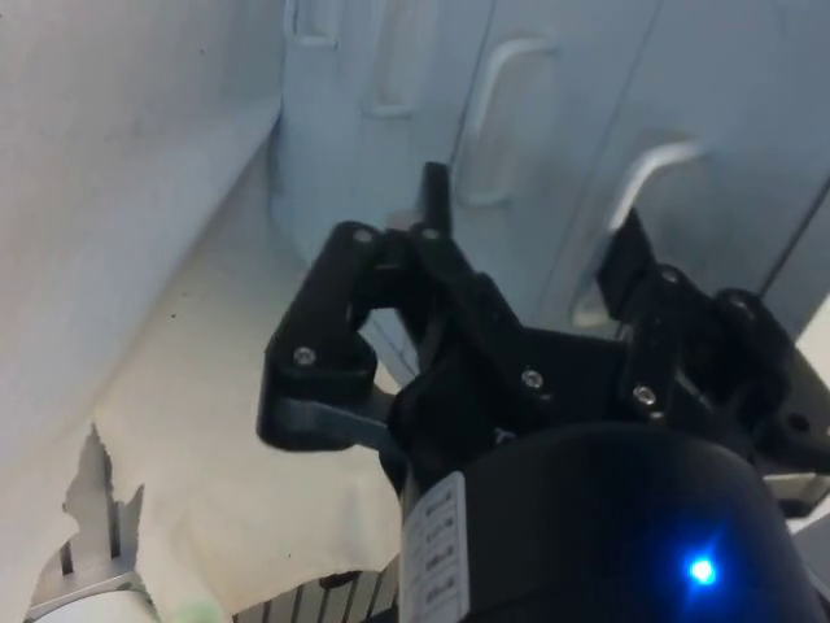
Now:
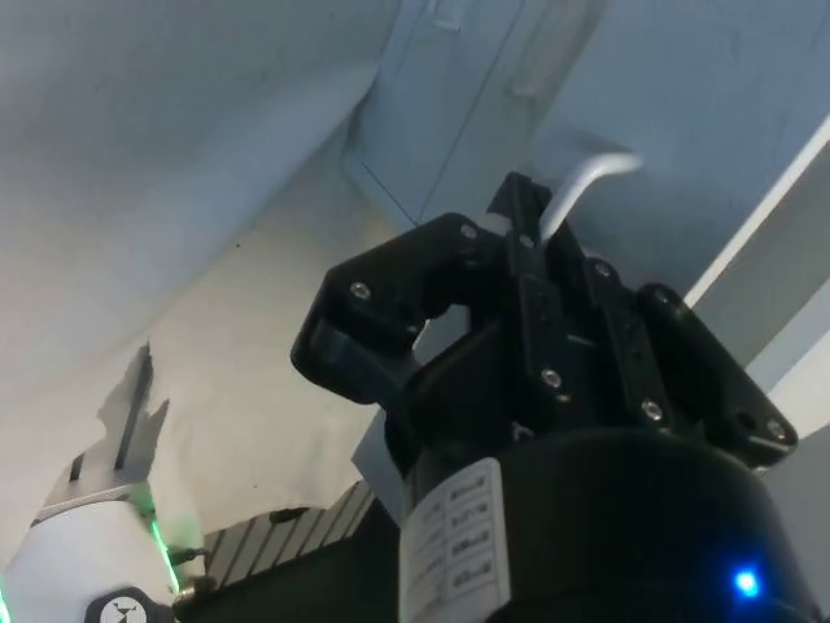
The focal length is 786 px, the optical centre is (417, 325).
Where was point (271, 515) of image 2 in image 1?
[321, 582]
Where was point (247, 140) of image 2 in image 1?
[136, 203]
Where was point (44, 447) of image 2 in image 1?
[13, 547]
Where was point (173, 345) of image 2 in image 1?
[128, 429]
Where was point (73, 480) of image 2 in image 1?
[67, 574]
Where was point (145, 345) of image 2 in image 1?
[93, 434]
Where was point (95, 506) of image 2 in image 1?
[94, 599]
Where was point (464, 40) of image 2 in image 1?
[342, 53]
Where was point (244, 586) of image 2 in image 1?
out of view
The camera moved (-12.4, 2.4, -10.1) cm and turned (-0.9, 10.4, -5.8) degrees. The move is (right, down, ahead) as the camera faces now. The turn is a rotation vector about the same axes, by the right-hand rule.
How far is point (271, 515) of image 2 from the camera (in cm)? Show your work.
Same point in image 1: (321, 582)
Lens distortion: small
Without the rotation = (321, 582) rotated by (0.9, -10.4, 5.8) degrees = (146, 560)
Shift in x = 146 - 271 = -125 px
Pixels from centre = 146 - 417 = -271 px
Depth = (focal length * move right - pixels from centre * move ahead) / shift = (786 * (-12.4) - (-271) * (-10.1)) / (-125) = (-9746.4 - 2737.1) / (-125) = -12483.5 / (-125) = 99.9 cm
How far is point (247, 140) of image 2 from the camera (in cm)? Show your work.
Same point in image 1: (136, 203)
Lens distortion: small
Without the rotation = (136, 203) rotated by (0.9, -10.4, 5.8) degrees = (-23, 141)
Shift in x = -23 - 247 = -270 px
Pixels from centre = -23 - 417 = -440 px
Depth = (focal length * move right - pixels from centre * move ahead) / shift = (786 * (-12.4) - (-440) * (-10.1)) / (-270) = (-9746.4 - 4444) / (-270) = -14190.4 / (-270) = 52.6 cm
